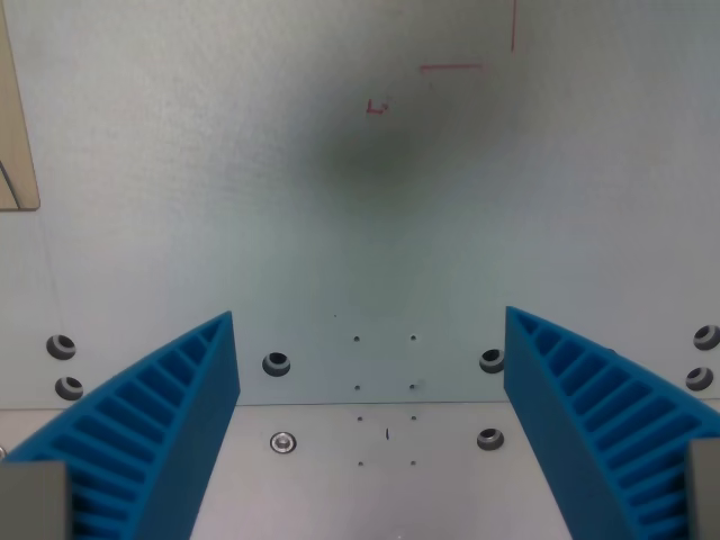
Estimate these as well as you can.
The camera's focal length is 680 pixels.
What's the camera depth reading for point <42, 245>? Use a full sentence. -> The image puts point <42, 245> at a depth of 41.3 centimetres.
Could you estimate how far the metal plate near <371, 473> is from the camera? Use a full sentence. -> The metal plate near <371, 473> is at a depth of 47.8 centimetres.
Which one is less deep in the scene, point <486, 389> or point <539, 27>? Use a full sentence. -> Of point <539, 27> and point <486, 389>, the one nearer the lens is point <539, 27>.
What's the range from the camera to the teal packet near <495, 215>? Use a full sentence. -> I don't see the teal packet anywhere in the frame.
